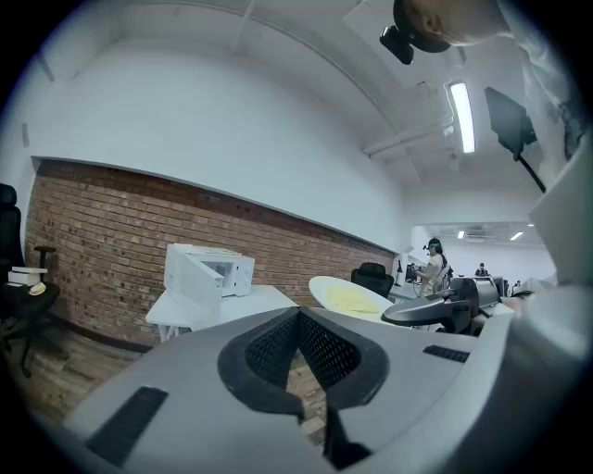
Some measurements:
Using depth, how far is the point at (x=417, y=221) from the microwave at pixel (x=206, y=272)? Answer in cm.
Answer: 364.2 cm
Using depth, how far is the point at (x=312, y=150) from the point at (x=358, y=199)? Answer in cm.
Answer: 86.9 cm
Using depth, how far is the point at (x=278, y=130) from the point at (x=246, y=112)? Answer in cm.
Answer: 33.0 cm
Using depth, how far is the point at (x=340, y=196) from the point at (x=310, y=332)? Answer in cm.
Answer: 162.6 cm
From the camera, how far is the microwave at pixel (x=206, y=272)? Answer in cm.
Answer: 35.9 cm
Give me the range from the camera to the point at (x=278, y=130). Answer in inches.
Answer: 42.8 in
